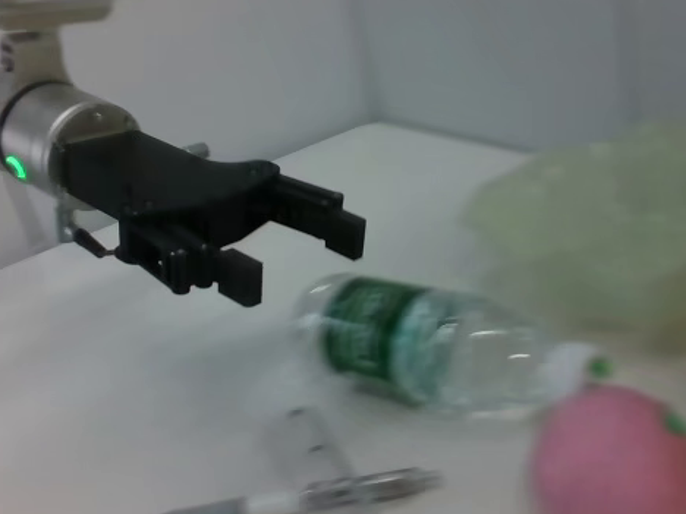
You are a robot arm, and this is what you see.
### Guess how far the surface at <302, 119> is from the lens.
(A) 99 cm
(B) 27 cm
(C) 14 cm
(D) 52 cm
A

### How far from the camera would you say the surface at <110, 337> is?
(A) 66 cm
(B) 23 cm
(C) 39 cm
A

### what depth is the surface at <509, 186> at
(A) 169 cm
(B) 101 cm
(C) 282 cm
(D) 61 cm
D

### Could you check which is nearer to the camera, the surface at <169, 456> or the surface at <10, 380>?
(A) the surface at <10, 380>
(B) the surface at <169, 456>
B

### How much distance separates the camera from the surface at <466, 259>?
(A) 138 cm
(B) 64 cm
B

### How far away from the viewer does the surface at <330, 136> sit?
(A) 101 cm
(B) 312 cm
(C) 177 cm
A

